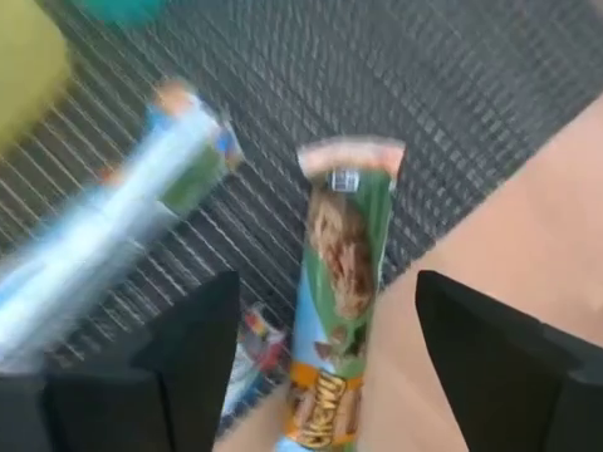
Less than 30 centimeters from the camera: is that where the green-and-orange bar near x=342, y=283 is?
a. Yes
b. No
a.
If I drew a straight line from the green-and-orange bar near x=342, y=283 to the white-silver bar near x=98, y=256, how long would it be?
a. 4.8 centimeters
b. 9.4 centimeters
b.
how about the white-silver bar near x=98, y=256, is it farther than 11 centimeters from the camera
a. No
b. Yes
b.
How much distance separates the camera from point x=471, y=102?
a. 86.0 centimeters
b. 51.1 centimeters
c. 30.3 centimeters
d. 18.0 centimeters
d.
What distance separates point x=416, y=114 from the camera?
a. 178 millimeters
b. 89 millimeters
a.
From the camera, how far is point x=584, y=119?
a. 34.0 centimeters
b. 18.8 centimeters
b.
